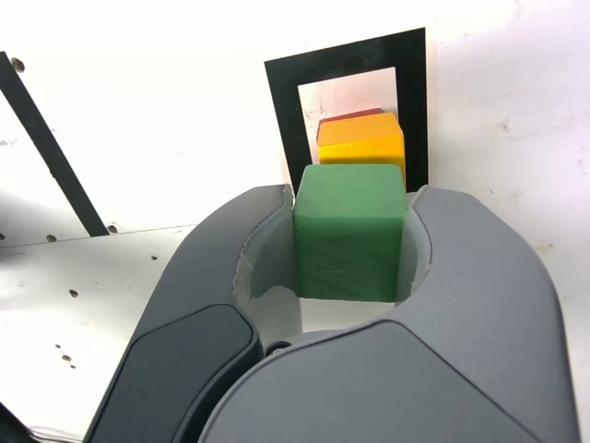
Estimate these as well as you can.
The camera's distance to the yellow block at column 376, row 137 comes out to 6.6 in.
